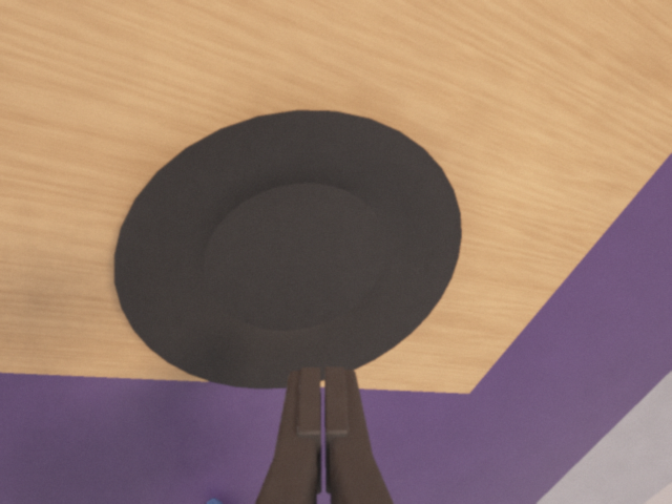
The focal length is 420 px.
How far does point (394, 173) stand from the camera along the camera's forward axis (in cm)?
17.3

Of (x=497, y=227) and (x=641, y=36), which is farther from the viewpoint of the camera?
(x=497, y=227)

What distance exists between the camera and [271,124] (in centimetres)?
14.6

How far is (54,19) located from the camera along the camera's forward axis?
12.6 centimetres

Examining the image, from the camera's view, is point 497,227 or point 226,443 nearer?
point 497,227

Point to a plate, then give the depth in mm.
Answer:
(287, 248), 192 mm

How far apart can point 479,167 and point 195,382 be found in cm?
19.3

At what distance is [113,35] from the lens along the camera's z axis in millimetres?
132

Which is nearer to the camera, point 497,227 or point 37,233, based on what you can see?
point 37,233

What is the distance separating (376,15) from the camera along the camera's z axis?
0.483ft

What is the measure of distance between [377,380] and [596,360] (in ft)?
0.650

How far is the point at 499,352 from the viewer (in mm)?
296

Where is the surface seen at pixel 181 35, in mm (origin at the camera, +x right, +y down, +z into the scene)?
(-51, -71, 136)

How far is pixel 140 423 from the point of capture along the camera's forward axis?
0.249 meters

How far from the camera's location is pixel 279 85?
0.153 meters

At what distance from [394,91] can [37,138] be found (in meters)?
0.131

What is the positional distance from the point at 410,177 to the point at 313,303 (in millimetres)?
84

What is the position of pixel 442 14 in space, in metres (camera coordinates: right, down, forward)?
(0.039, -0.087, 0.152)
